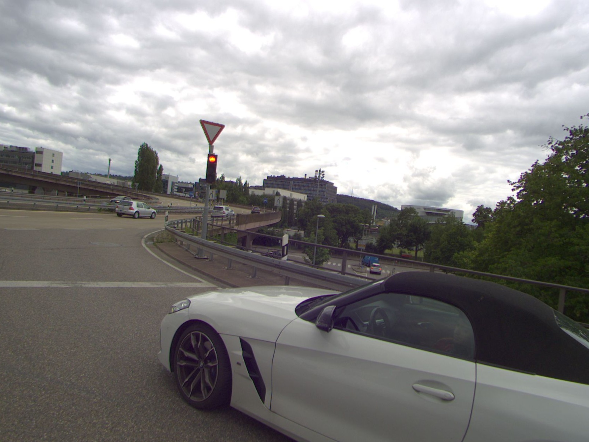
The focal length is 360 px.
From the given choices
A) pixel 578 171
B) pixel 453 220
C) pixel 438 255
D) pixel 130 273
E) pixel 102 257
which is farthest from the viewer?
pixel 453 220

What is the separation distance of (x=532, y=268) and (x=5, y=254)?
16.5 meters

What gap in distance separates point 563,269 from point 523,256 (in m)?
2.01

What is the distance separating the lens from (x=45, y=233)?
47.1ft

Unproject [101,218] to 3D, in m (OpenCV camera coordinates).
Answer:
(-14.77, -0.20, 28.36)

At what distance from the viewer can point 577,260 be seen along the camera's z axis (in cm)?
1355

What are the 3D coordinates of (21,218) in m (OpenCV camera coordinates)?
(-14.88, -0.14, 20.41)

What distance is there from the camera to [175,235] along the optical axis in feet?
46.9

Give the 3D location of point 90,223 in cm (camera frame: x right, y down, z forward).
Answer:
(-1231, 17, 2243)

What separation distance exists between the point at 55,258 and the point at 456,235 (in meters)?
51.8

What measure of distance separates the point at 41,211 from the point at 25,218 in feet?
25.0

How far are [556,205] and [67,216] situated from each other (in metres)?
28.5

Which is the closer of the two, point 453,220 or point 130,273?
point 130,273

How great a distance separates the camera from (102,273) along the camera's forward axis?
7.99m

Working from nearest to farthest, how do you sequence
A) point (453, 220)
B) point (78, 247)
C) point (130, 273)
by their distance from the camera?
point (130, 273) → point (78, 247) → point (453, 220)

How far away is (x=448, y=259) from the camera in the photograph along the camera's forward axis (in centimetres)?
5109

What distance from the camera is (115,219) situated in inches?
1120

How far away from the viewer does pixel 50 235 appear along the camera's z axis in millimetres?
14115

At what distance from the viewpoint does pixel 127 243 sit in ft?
48.4

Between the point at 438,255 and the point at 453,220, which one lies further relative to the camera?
the point at 453,220

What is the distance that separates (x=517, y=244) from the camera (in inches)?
826

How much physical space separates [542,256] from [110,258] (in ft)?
56.2

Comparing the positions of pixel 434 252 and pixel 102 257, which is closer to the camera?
pixel 102 257
